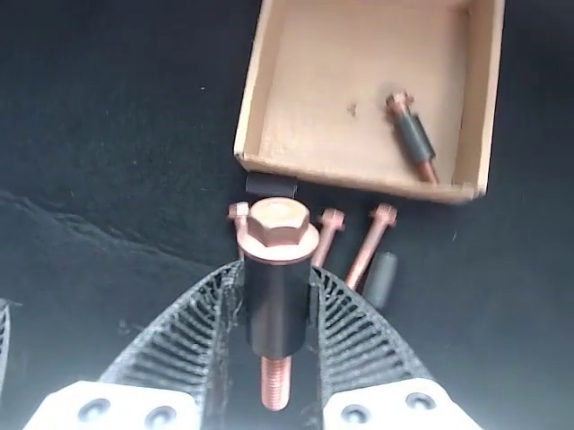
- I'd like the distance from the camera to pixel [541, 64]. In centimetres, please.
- 30.4 cm
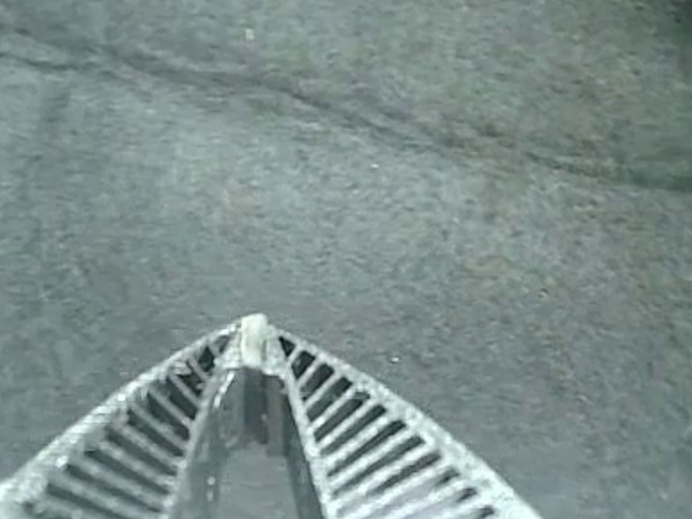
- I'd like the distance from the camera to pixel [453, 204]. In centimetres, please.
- 19.1 cm
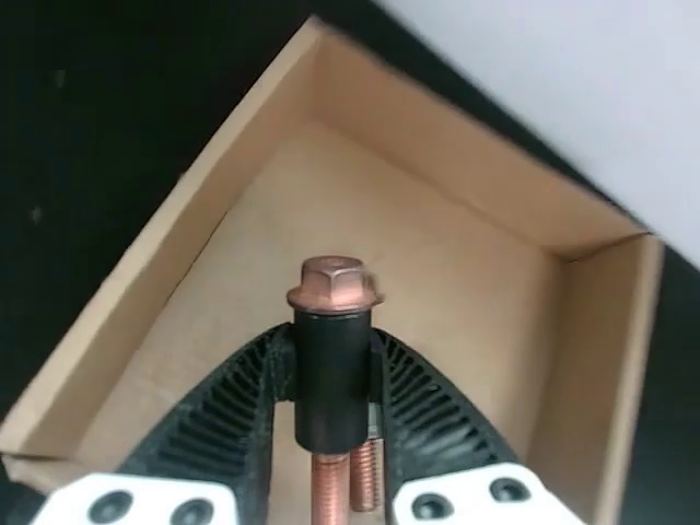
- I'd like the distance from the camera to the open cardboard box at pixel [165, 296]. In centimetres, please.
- 16.9 cm
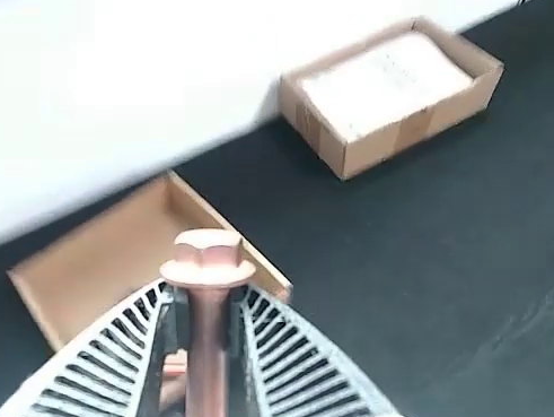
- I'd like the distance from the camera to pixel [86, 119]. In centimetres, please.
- 45.9 cm
